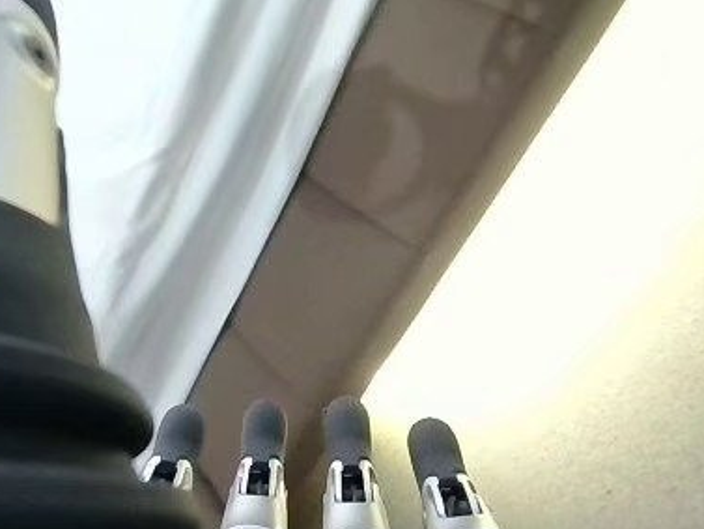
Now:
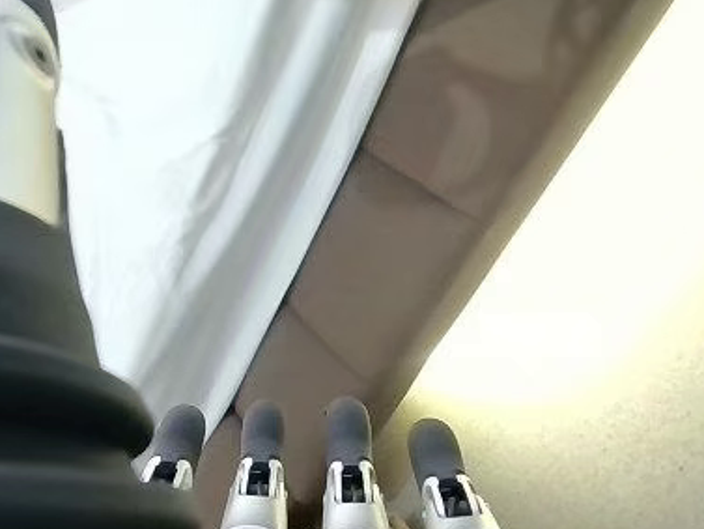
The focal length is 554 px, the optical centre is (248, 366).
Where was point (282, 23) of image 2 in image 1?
[224, 44]
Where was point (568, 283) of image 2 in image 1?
[503, 309]
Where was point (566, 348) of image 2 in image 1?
[502, 373]
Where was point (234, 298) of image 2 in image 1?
[176, 318]
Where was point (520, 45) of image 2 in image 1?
[456, 78]
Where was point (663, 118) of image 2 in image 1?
[591, 153]
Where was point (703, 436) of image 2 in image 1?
[628, 460]
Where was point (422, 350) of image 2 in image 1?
[364, 374]
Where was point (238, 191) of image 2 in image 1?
[179, 211]
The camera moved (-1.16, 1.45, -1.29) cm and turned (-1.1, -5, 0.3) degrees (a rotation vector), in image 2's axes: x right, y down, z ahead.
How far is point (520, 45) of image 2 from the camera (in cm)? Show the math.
Match in image 1: (456, 78)
Lens distortion: small
Corrected for the turn = (456, 78) rotated by (1.1, 5, -0.3) degrees = (514, 52)
Shift in y = 52 - 45 = 7 px, too small to triangulate
Depth by eye ~ 48.5 cm
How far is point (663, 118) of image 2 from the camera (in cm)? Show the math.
Match in image 1: (591, 153)
Lens distortion: small
Corrected for the turn = (591, 153) rotated by (1.1, 5, -0.3) degrees = (664, 125)
Shift in y = 125 - 118 = 7 px, too small to triangulate
Depth by eye ~ 55.0 cm
